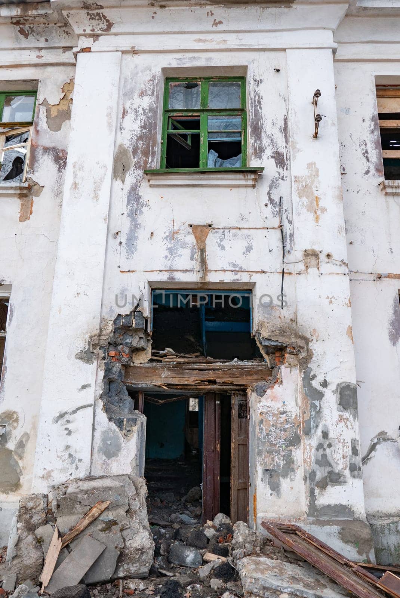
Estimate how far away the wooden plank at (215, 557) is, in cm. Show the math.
Endpoints: (203, 554), (225, 561)
Real size ≈ 23.4 cm
Apparent size = √((225 − 203)² + (561 − 554)²) = 23 px
Focal length ≈ 440 px
Distance = focal length × real size ÷ apparent size = 440 × 23.4 ÷ 23 = 447.7 cm
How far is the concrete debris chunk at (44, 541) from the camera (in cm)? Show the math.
Endpoints: (54, 526), (44, 555)
Real size ≈ 30.8 cm
Apparent size = √((54 − 44)² + (555 − 526)²) = 31 px
Distance = focal length × real size ÷ apparent size = 440 × 30.8 ÷ 31 = 437.2 cm
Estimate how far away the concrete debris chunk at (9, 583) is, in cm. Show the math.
Endpoints: (12, 573), (8, 593)
Real size ≈ 18.3 cm
Apparent size = √((12 − 8)² + (593 − 573)²) = 20 px
Distance = focal length × real size ÷ apparent size = 440 × 18.3 ÷ 20 = 402.6 cm
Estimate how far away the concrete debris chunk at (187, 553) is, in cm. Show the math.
Endpoints: (169, 551), (202, 562)
Real size ≈ 36.1 cm
Apparent size = √((202 − 169)² + (562 − 551)²) = 35 px
Distance = focal length × real size ÷ apparent size = 440 × 36.1 ÷ 35 = 453.8 cm
